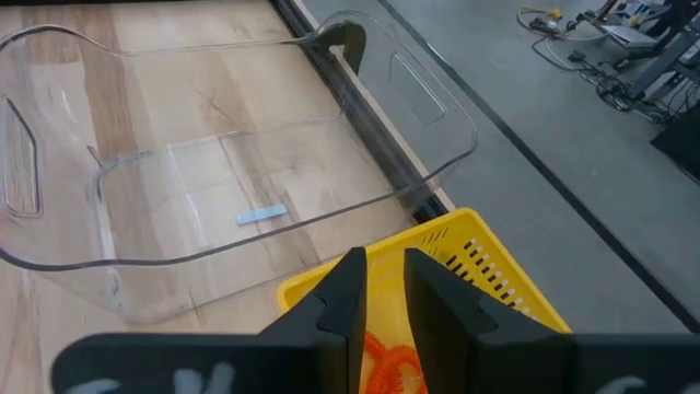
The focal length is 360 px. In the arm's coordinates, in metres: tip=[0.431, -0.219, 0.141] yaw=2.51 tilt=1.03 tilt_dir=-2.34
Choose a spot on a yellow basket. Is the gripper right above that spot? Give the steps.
Yellow basket: at (455, 239)
Spot straight below the gripper: (316, 370)
Gap right in the picture: about 0.094 m
Gap up in the picture: about 0.087 m
Picture right, in the arm's axes = (cos(yaw), sin(yaw)) = (cos(2.51), sin(2.51)) = (-0.807, 0.590)
Picture up, in the arm's axes = (-sin(yaw), cos(yaw)) = (-0.590, -0.807)
Move = gap right * picture right + gap up * picture up = 0.094 * (-0.807, 0.590) + 0.087 * (-0.590, -0.807) = (-0.127, -0.015) m
Goal = tip + move = (0.431, -0.219) + (-0.127, -0.015) = (0.304, -0.234) m
Length of the move = sqrt((-0.127)^2 + (-0.015)^2) = 0.128 m
Lined up (within 0.02 m)? 0.128 >= 0.02, so no
